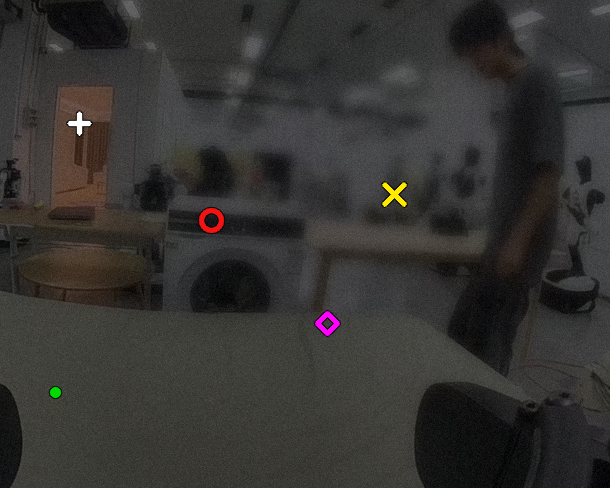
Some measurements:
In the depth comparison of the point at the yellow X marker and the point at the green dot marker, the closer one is the point at the green dot marker.
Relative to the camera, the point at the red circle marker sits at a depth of 1.38 meters.
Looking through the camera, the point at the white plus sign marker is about 5.37 meters away.
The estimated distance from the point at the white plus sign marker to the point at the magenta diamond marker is 6.46 meters.
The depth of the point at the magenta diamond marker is 1.11 meters.
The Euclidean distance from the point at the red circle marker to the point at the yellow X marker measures 5.64 meters.
